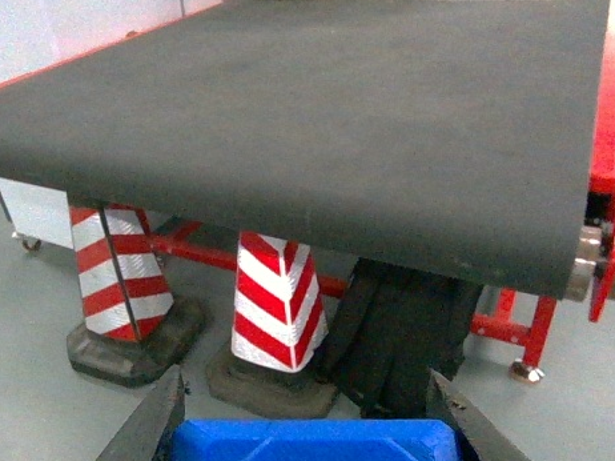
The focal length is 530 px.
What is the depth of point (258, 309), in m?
1.31
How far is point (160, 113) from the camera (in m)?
0.99
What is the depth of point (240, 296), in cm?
132.4
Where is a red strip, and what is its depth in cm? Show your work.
Location: (260, 339)
Endpoints: (235, 321), (289, 359)
Size in the image = sqrt((289 - 235)^2 + (359 - 321)^2) = 66 px
Real size: about 17.0 cm
Distance from the camera = focal length * real size / size in the image = 530 * 17.0 / 66 = 136.5 cm
